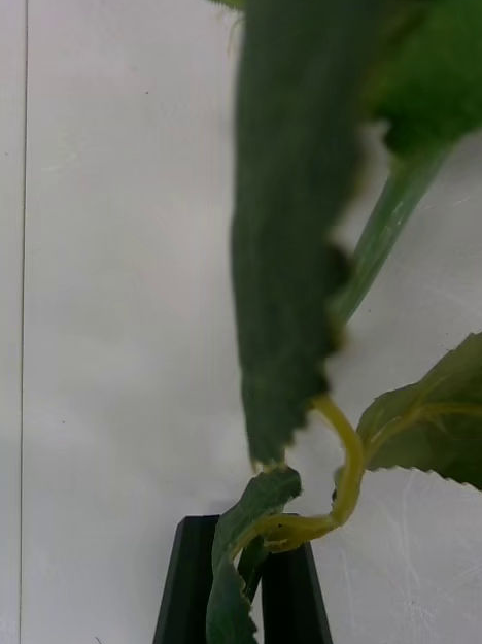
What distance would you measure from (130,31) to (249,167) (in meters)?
0.034

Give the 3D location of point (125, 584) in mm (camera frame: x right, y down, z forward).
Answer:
(-36, 82, 123)

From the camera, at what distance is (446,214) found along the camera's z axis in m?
0.078

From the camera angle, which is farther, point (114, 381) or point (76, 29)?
point (114, 381)

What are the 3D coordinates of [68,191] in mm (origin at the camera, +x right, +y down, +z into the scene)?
(-37, -28, 87)

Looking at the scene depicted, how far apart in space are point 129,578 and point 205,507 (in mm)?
40

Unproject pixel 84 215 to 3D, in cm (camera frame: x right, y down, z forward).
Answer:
(-3.4, -2.3, 8.8)

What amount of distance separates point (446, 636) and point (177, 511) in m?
0.082

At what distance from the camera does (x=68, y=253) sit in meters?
0.092

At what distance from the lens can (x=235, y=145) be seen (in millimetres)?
78

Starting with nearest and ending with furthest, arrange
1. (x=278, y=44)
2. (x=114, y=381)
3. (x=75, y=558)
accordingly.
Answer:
(x=278, y=44)
(x=114, y=381)
(x=75, y=558)

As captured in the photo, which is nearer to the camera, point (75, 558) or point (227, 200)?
point (227, 200)

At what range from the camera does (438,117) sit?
72mm

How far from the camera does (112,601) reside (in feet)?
0.414

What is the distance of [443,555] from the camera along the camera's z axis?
0.338ft

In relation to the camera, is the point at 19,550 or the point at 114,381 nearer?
the point at 114,381

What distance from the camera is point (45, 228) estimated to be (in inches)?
3.56

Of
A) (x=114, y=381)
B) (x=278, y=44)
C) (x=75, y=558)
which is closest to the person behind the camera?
(x=278, y=44)

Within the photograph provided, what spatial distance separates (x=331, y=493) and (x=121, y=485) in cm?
5.7

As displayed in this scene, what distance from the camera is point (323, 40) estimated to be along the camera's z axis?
6.8cm

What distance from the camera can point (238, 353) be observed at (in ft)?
0.303

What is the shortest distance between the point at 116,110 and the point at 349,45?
1.78 inches
